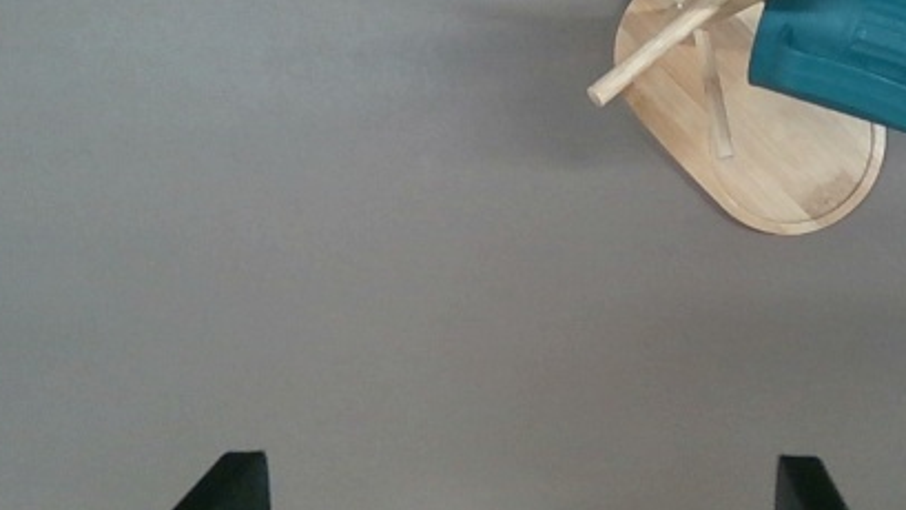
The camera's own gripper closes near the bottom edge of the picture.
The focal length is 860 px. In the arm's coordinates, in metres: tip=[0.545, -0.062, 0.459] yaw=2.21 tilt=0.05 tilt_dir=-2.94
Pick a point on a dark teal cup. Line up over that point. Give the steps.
Dark teal cup: at (882, 38)
Going straight down, the gripper lands at: (551, 238)
Gap right in the picture ≈ 0.145 m
Gap up in the picture ≈ 0.111 m
Picture right, in the arm's axes = (cos(yaw), sin(yaw)) = (cos(2.21), sin(2.21)) = (-0.597, 0.803)
Picture up, in the arm's axes = (-sin(yaw), cos(yaw)) = (-0.803, -0.597)
Move = gap right × picture right + gap up × picture up = 0.145 × (-0.597, 0.803) + 0.111 × (-0.803, -0.597) = (-0.176, 0.050) m
New position = tip + move = (0.545, -0.062) + (-0.176, 0.050) = (0.369, -0.012) m
Length of the move = √((-0.176)² + 0.050²) = 0.183 m
Lined up already (within 0.02 m)? 0.183 ≥ 0.02, so no
